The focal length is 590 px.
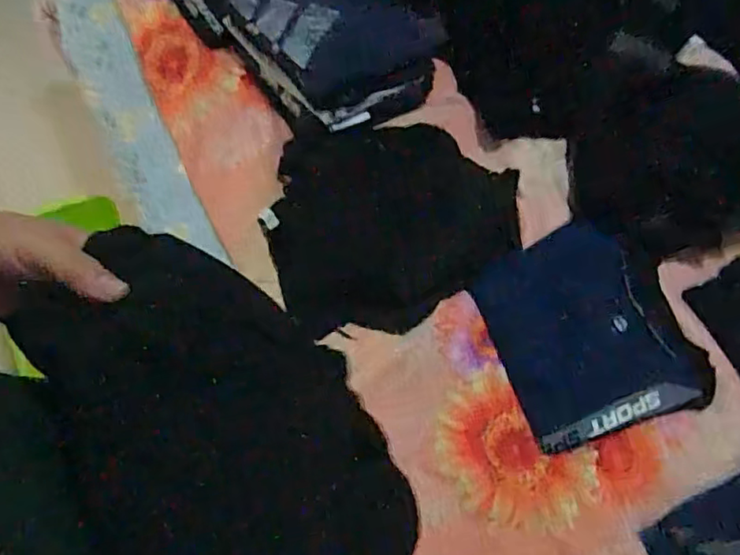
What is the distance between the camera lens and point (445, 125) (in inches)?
39.97

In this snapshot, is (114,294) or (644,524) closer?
(114,294)

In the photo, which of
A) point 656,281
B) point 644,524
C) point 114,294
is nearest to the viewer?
point 114,294

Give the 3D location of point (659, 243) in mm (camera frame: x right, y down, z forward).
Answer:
(477, -55, 975)

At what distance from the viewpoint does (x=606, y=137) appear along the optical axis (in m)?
1.047

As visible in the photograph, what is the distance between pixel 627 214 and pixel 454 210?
288 millimetres

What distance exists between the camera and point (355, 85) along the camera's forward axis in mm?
961

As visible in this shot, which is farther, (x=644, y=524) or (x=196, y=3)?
(x=196, y=3)

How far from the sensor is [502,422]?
0.880 meters

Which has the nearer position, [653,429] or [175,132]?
[653,429]

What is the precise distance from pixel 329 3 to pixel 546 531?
34.29 inches

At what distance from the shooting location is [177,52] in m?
1.006

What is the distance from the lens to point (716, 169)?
0.978 meters

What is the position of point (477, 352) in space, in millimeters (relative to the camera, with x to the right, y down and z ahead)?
(167, 116, 911)

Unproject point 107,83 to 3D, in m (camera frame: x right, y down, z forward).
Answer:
(-0.468, -0.346, 1.054)

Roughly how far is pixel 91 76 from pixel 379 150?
53.8cm

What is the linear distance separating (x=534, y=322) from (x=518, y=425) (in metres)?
0.164

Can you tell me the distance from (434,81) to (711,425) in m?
0.717

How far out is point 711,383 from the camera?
0.901 meters

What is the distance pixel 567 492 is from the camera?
2.766ft

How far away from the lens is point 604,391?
88.6 centimetres

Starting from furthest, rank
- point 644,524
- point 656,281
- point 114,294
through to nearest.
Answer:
point 656,281 > point 644,524 > point 114,294

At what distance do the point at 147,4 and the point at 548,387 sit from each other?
91.6 cm
